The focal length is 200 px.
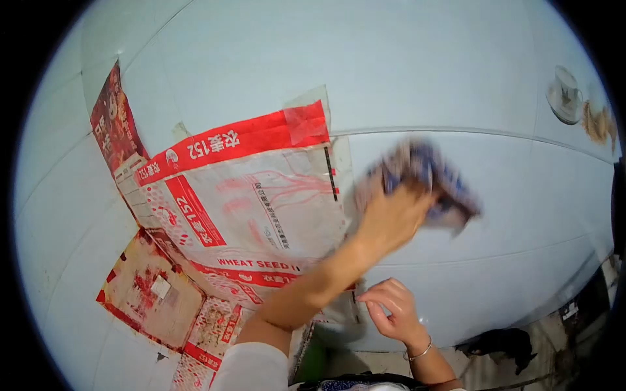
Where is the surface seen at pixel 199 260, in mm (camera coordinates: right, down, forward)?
(-415, 181, 576)

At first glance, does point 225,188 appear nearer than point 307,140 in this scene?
No

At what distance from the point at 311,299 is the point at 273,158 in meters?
0.219

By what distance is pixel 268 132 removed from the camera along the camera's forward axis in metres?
0.264

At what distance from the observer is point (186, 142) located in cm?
30.3

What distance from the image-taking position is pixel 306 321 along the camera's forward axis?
0.927 feet

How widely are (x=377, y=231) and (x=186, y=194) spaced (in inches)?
16.25

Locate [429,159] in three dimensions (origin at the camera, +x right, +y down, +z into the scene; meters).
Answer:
(0.137, -0.061, 0.222)

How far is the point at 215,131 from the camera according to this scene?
0.283 meters

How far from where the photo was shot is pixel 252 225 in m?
0.400

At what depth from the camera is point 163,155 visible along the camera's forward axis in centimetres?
33.0

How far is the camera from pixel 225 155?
0.304 meters

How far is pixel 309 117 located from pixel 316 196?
0.423ft

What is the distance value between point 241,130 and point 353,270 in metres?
0.269

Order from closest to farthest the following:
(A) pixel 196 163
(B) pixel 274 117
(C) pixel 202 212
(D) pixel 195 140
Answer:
1. (B) pixel 274 117
2. (D) pixel 195 140
3. (A) pixel 196 163
4. (C) pixel 202 212

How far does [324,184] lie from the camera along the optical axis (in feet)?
1.014

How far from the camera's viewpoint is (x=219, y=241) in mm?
486

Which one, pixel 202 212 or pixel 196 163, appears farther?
pixel 202 212

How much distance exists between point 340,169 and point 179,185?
36.5 cm

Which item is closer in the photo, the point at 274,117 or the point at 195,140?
the point at 274,117

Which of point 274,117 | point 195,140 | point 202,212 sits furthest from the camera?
point 202,212

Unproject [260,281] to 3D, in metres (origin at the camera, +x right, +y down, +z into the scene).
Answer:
(-0.189, 0.229, 0.574)

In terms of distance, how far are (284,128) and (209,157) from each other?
161 mm
